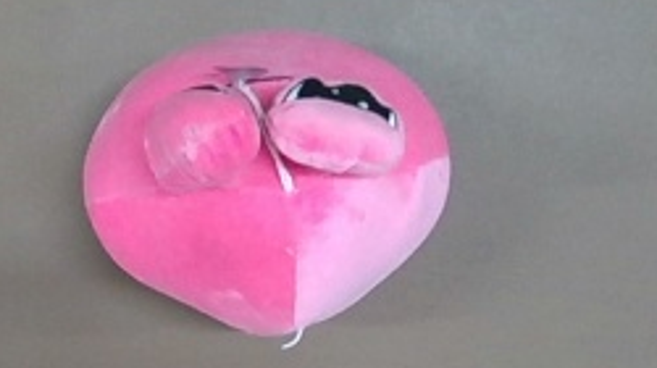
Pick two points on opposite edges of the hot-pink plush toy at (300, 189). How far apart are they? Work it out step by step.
Actual span ≈ 16.7 cm
Opposite edges: (116, 97), (417, 248)
Span in pixels = √((417 − 116)² + (248 − 97)²) = 337 px
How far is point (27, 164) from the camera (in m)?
0.601
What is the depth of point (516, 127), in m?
0.589
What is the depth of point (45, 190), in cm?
60.3
